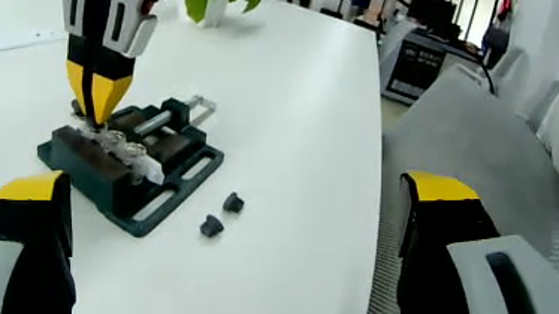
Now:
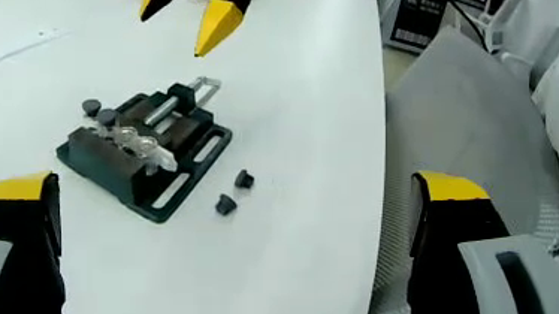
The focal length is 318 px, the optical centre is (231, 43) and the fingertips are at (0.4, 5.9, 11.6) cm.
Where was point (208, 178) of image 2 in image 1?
[195, 198]
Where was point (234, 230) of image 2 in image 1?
[220, 250]
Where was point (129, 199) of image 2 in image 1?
[108, 208]
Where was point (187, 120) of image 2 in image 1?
[179, 136]
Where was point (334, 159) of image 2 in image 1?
[327, 189]
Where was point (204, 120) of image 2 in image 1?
[196, 139]
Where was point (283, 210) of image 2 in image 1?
[272, 234]
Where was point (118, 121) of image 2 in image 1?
[107, 125]
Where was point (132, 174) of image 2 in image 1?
[114, 180]
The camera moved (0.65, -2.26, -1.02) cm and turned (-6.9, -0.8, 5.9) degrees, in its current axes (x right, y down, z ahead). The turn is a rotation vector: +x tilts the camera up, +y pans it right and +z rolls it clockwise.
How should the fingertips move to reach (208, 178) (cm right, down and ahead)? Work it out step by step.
Match in image 1: (195, 198)
Lens distortion: too large to triangulate
Estimated depth ≈ 29.2 cm
Right of the camera ≈ -2.3 cm
Down from the camera ≈ 13.3 cm
Offset = (right, down, depth) - fingertips = (-2.3, 13.3, 29.2) - (0.4, 5.9, 11.6) = (-2.7, 7.4, 17.6) cm
If I closed now, would that point be between the fingertips? no
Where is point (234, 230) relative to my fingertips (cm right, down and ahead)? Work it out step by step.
Match in image 1: (220, 250)
Lens distortion: too large to triangulate
Estimated depth ≈ 23.7 cm
Right of the camera ≈ 0.3 cm
Down from the camera ≈ 15.9 cm
Offset = (right, down, depth) - fingertips = (0.3, 15.9, 23.7) - (0.4, 5.9, 11.6) = (-0.1, 10.0, 12.1) cm
If I closed now, would that point be between the fingertips? no
